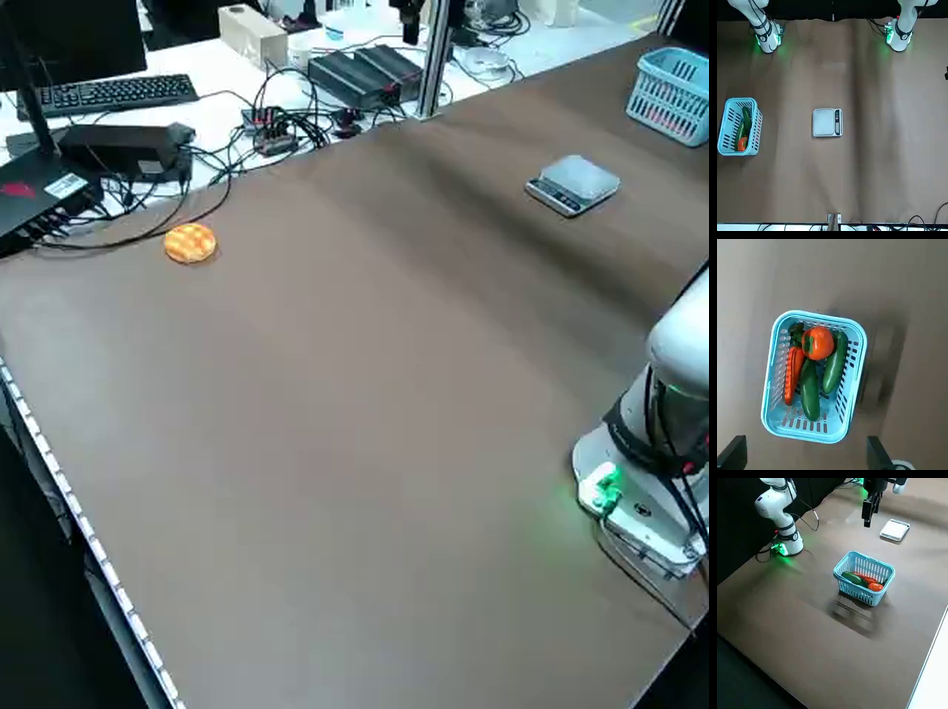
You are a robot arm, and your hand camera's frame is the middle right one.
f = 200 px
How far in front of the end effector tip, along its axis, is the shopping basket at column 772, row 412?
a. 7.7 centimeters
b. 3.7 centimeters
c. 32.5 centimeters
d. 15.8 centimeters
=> c. 32.5 centimeters
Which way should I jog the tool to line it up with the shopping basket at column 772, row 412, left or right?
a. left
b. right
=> a. left
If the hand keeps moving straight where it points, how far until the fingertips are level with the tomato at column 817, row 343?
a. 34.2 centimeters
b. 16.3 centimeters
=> a. 34.2 centimeters
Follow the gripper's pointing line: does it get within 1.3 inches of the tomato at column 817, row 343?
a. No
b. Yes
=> a. No
